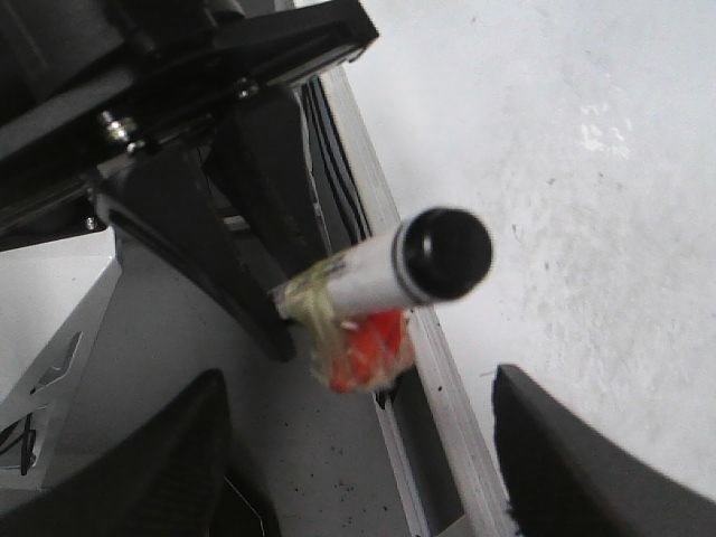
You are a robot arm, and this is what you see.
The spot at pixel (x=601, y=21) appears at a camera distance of 250 millimetres.
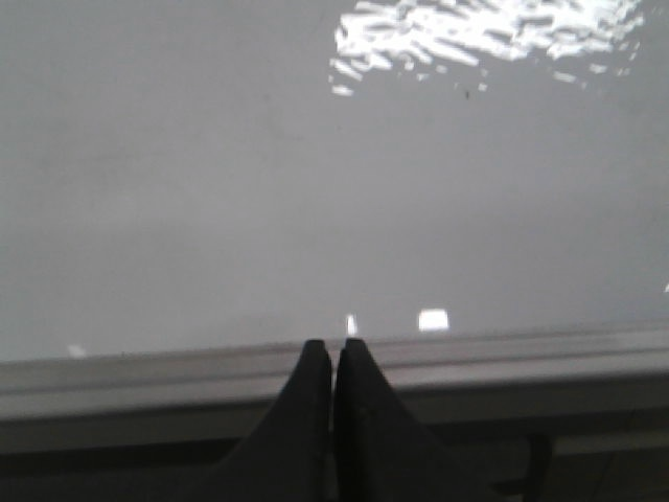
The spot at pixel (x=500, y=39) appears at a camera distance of 200 millimetres.
